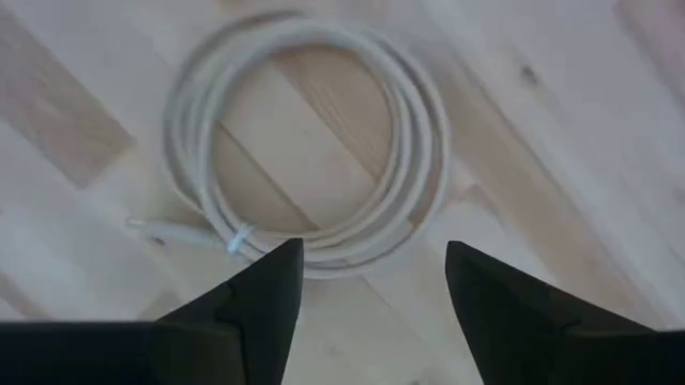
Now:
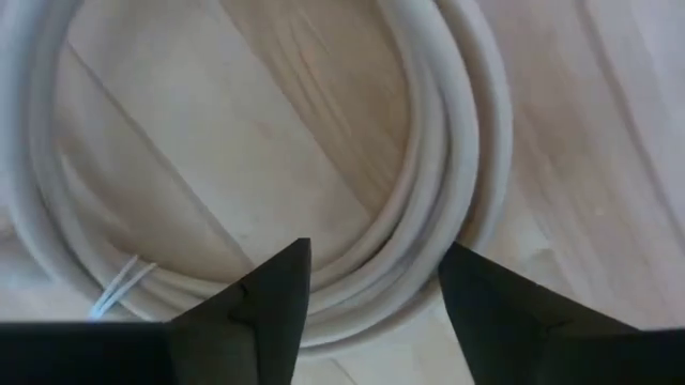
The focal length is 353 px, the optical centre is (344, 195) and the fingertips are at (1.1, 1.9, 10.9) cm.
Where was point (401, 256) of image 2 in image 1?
[391, 203]
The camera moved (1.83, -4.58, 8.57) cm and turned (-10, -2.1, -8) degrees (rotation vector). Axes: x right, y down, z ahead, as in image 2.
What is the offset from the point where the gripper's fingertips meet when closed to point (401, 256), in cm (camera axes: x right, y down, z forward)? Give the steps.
In image 1: (391, 203)
Lens distortion: small
With the camera's turn undone = (391, 203) rotated by (10, 2.1, 8) degrees = (407, 149)
Disparity in y = 149 - 256 = -107 px
Pixels from centre = 149 - 195 = -46 px
Depth = (focal length · move down - pixels from centre · move ahead) / disparity = (353 · (-4.58) - (-46) · 8.57) / (-107) = (-1616.74 - (-394.22)) / (-107) = -1222.52 / (-107) = 11.4 cm
Right of the camera = (x - centre x) · depth / focal length = (401 - 344) · 11.4 / 353 = 1.8 cm
Down from the camera = (y - centre y) · depth / focal length = (256 - 195) · 11.4 / 353 = 2.0 cm
From the fingertips = (right, down, depth) - fingertips = (1.8, 2.0, 11.4) - (1.1, 1.9, 10.9) = (0.7, 0.1, 0.5) cm
Between the fingers? yes
